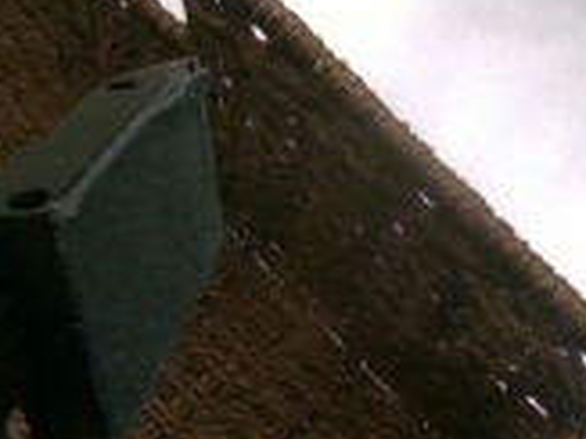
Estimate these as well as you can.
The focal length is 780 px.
which one closer to camera, pixel (548, 347) or pixel (555, 52)? Pixel (548, 347) is closer to the camera.
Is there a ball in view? No, there isn't.
Depth-wise, which is further back, pixel (48, 304) or pixel (346, 253)? It's pixel (346, 253).
Is pixel (23, 278) nearer the camera than the basket seen at (400, 199) is? (Y/N) Y.
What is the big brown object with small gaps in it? It looks like a basket.
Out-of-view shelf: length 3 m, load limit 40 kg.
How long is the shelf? 3 m
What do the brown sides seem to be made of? They seem to be made of woven natural fibre.
